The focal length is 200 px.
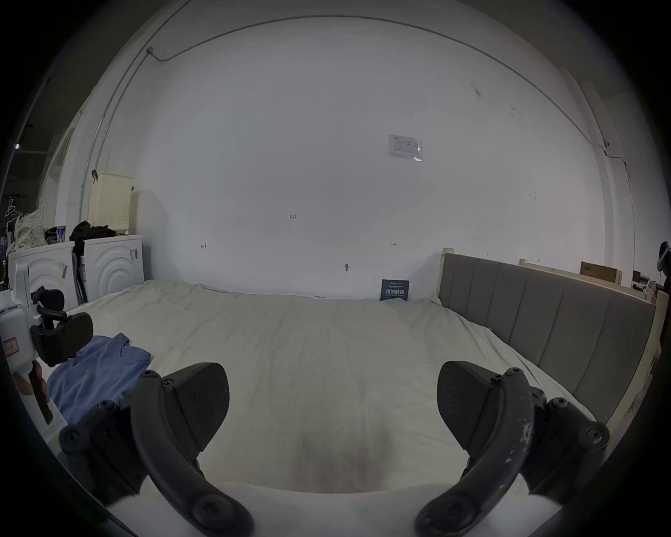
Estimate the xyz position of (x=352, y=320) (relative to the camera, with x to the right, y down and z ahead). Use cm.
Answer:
(7.0, 21.3, 80.6)

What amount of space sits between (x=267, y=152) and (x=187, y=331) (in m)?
1.087

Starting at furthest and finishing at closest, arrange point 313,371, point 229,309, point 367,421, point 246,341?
1. point 229,309
2. point 246,341
3. point 313,371
4. point 367,421

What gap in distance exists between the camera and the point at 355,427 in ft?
0.981

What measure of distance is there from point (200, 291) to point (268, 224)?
0.576m

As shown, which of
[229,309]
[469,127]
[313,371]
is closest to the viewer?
[313,371]

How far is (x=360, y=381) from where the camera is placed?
0.432 metres

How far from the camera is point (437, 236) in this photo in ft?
3.733

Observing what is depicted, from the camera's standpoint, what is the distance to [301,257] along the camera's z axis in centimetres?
116.5

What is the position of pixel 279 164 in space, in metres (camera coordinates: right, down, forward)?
(-0.345, -0.640, 1.081)

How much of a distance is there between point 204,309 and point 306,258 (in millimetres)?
634

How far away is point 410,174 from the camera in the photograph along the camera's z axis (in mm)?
1085

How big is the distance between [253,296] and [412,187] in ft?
3.733

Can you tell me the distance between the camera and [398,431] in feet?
0.929

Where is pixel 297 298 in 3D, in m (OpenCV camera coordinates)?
(-0.211, 0.162, 1.079)

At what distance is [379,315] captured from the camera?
874 millimetres

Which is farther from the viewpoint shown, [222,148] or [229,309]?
[222,148]

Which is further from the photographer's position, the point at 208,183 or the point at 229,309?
the point at 208,183

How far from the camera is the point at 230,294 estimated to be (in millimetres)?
1036

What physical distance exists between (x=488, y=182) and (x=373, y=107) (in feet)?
3.152

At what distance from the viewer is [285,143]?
3.471ft

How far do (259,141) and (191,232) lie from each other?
77.5cm

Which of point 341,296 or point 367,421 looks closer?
point 367,421
